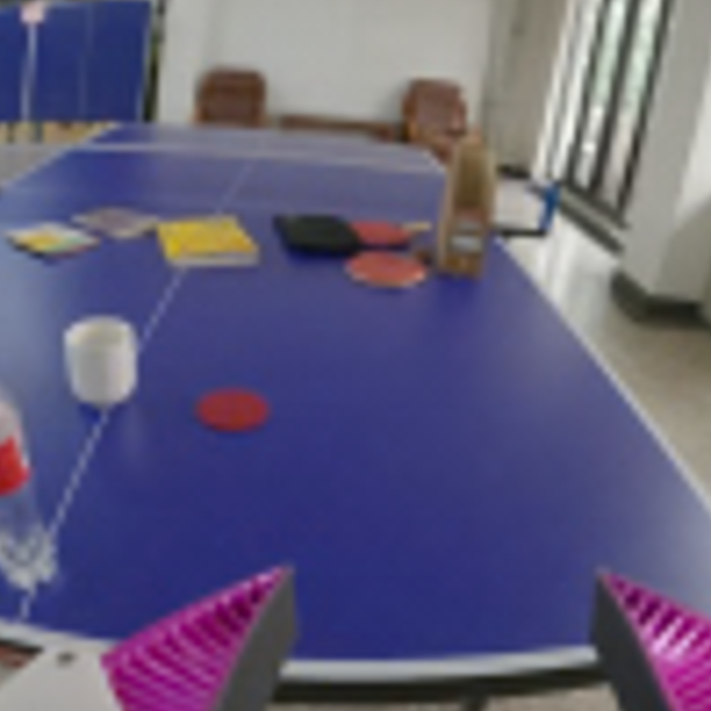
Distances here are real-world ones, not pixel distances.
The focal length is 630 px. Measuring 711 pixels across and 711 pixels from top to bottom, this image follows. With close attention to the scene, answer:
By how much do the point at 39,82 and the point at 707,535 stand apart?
24.661ft

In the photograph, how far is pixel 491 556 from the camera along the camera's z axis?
0.595 metres

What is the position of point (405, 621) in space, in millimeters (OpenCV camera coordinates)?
(38, 233, 516)

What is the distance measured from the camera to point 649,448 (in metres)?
0.788

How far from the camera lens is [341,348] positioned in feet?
3.195

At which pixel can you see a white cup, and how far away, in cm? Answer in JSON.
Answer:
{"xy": [96, 377], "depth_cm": 73.1}

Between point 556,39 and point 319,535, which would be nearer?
point 319,535

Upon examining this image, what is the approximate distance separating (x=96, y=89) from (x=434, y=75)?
3.817m

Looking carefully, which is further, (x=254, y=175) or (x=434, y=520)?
(x=254, y=175)

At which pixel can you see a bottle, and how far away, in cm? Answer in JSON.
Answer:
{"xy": [470, 211], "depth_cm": 128.3}

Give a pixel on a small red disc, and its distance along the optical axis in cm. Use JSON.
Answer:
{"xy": [233, 412], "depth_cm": 78.0}

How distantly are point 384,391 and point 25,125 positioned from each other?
7.205 metres

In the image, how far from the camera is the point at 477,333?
3.540 feet

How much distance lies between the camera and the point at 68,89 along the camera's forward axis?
6.080 metres

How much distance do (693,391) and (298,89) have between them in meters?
5.473

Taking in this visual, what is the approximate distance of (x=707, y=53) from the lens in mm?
2755

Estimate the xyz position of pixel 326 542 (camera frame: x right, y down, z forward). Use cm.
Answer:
(-3.2, 18.2, 59.8)

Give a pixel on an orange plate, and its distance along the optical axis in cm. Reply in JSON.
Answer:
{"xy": [391, 269], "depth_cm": 130.1}

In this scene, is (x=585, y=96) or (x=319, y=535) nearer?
(x=319, y=535)

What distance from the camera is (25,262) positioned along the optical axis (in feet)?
3.865

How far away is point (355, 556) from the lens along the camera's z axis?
23.05 inches
